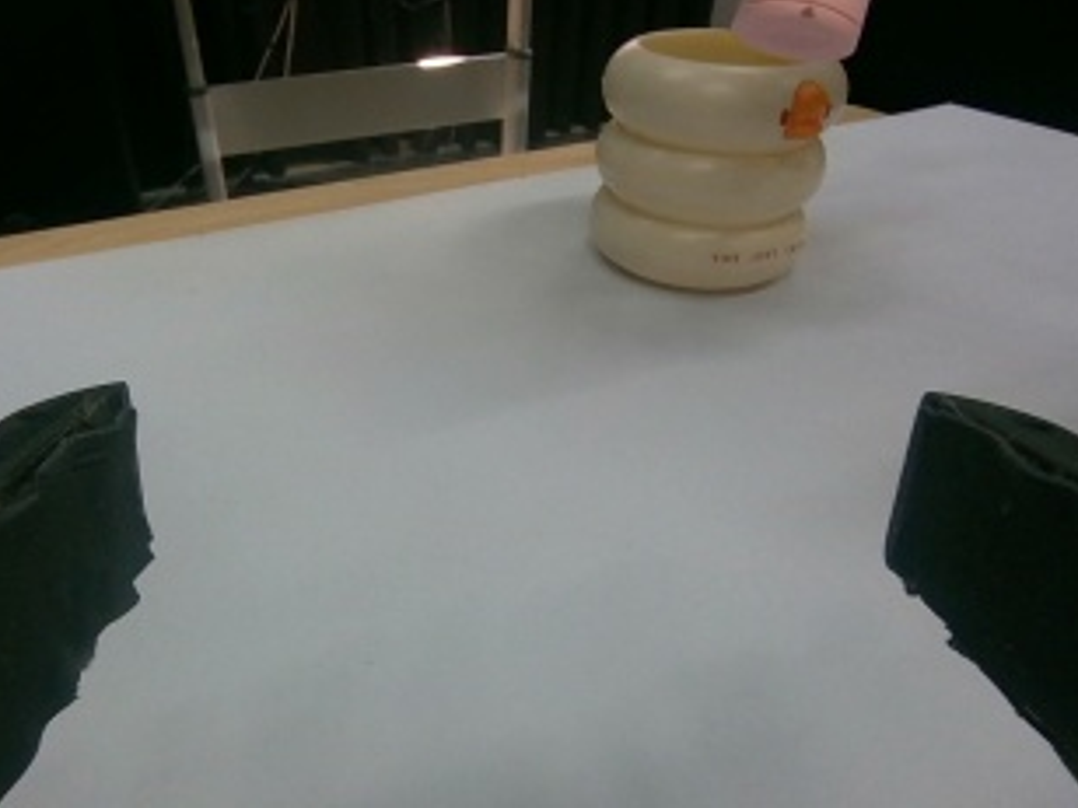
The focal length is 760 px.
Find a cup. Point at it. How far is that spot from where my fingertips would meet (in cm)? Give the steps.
Where the fingertips would meet: at (509, 439), depth ≈ 11.4 cm
Cup: at (708, 155), depth ≈ 31.7 cm
Ahead = object depth - fingertip depth = 31.7 - 11.4 = 20.3 cm
Right of the fingertips ≈ 10.1 cm
Down from the fingertips ≈ -10.5 cm
Total distance = √(ahead² + right² + down²) = √(20.3² + 10.1² + (-10.5)²) = 25.0 cm
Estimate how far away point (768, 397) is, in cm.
28.5
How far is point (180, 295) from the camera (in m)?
0.356
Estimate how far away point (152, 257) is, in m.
0.390
